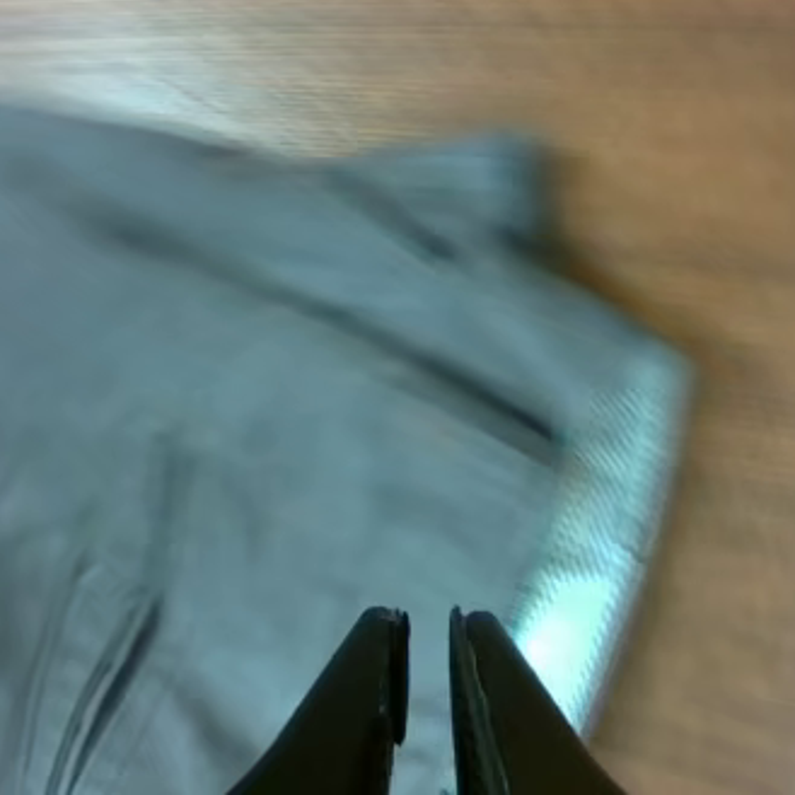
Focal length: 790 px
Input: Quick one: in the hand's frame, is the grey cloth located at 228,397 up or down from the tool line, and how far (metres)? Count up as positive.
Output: -0.044
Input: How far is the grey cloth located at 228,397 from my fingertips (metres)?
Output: 0.168
